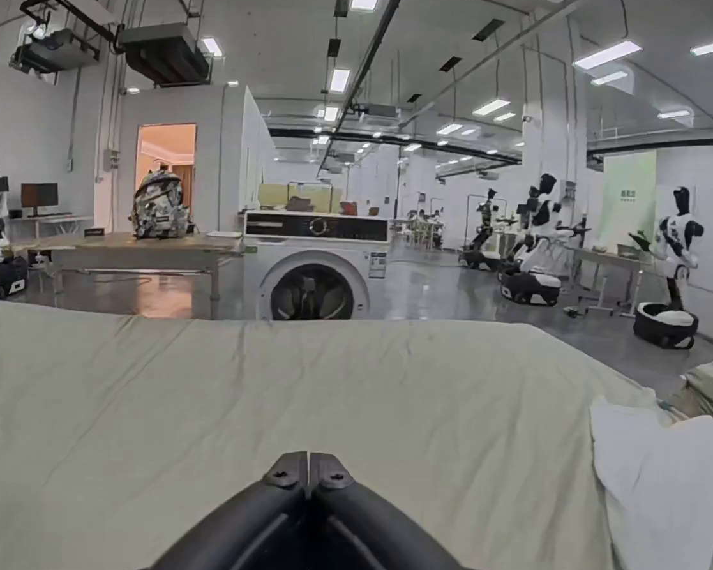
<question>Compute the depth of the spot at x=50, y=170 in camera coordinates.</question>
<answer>421.8 cm or so.</answer>
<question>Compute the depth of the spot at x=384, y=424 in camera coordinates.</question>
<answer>49.5 cm or so.</answer>
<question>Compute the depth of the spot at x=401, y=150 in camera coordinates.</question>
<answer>734.0 cm or so.</answer>
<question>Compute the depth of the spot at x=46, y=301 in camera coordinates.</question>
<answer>261.2 cm or so.</answer>
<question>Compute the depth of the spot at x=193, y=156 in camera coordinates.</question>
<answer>569.3 cm or so.</answer>
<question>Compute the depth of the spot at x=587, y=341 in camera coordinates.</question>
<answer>284.3 cm or so.</answer>
